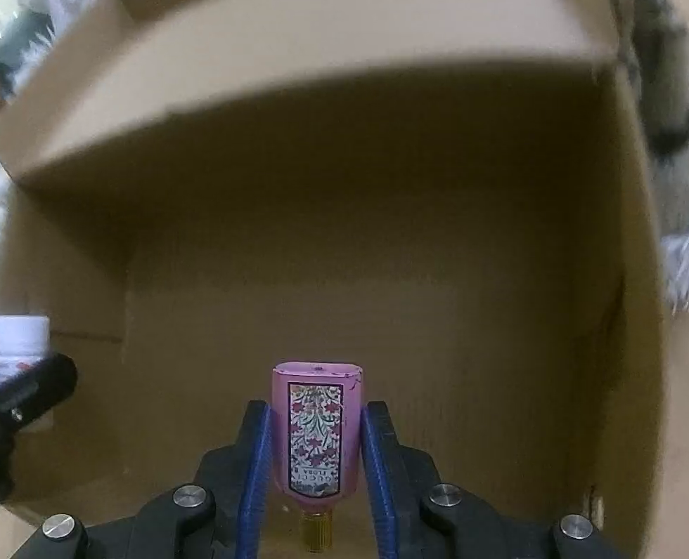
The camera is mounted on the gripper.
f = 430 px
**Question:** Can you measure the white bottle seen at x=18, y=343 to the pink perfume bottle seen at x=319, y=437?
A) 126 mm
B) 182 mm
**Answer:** A

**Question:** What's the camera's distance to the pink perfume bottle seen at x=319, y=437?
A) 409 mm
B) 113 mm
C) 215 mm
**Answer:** B

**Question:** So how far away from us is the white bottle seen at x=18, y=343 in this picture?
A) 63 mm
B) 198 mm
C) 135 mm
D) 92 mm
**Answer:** C

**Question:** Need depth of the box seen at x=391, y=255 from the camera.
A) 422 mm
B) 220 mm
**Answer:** B

